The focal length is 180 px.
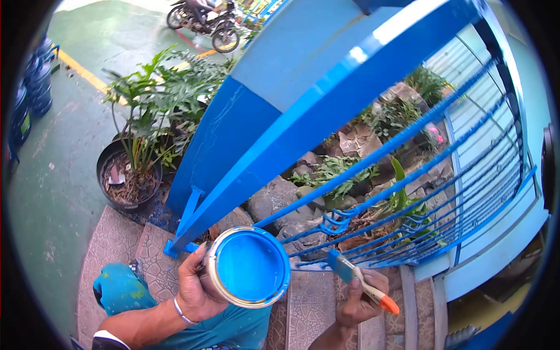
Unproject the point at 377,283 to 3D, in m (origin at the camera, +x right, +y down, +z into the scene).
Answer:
(0.153, 0.183, 0.215)

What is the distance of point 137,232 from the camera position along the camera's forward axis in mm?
689

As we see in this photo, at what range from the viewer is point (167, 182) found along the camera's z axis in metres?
0.96

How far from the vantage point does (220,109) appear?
17.96 inches

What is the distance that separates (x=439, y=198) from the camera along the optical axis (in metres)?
0.97

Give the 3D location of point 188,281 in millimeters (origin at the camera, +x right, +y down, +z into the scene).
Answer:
(-143, 171, 207)

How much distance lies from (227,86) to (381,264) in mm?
984

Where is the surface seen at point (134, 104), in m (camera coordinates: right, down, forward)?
(-0.428, -0.187, 0.360)

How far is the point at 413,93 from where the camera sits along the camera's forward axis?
53.25 inches

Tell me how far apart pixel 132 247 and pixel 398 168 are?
4.581 ft

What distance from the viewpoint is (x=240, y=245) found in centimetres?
22.9

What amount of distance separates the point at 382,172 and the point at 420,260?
0.79m

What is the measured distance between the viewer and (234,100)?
0.44 m

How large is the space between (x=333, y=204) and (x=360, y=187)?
1.530ft

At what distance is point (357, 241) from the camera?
33.72 inches

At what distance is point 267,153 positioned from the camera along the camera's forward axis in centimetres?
18.7
